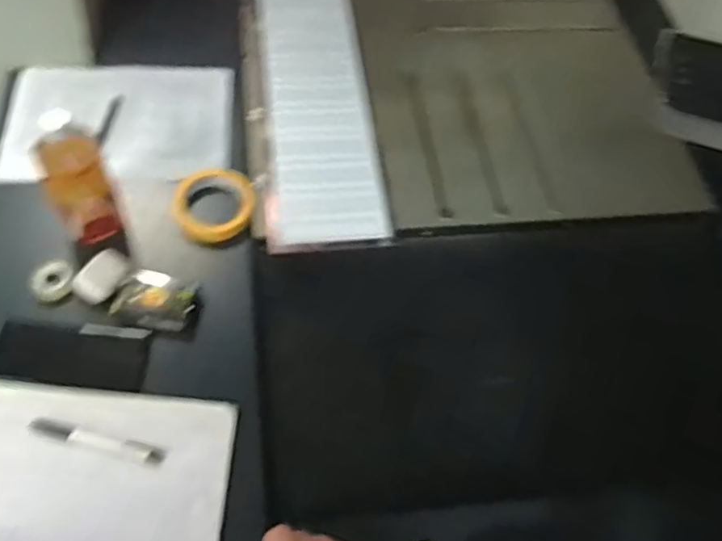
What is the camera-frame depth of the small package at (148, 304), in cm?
72.1
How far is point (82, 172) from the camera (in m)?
0.664
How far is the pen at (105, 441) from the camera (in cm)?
63.8
